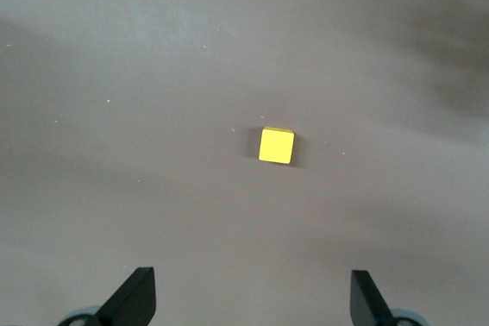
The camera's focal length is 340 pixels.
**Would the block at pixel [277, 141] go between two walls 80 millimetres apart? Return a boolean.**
True

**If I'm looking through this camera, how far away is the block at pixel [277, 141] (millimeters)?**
Roughly 521 millimetres.

